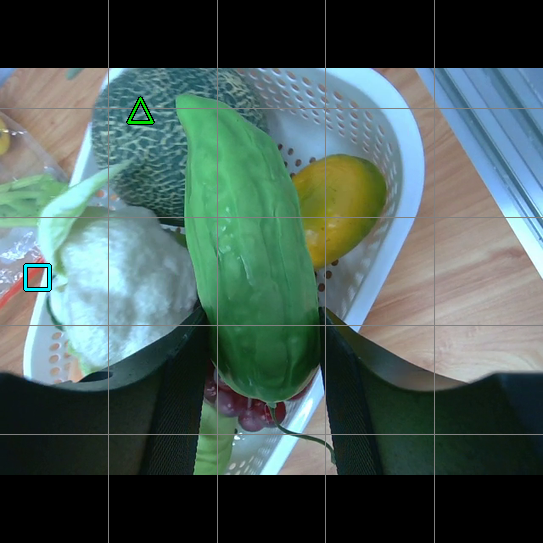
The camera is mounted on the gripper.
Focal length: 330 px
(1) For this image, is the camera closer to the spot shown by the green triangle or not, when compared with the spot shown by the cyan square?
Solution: Yes
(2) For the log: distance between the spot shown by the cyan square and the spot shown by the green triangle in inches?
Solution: ~13.0 in
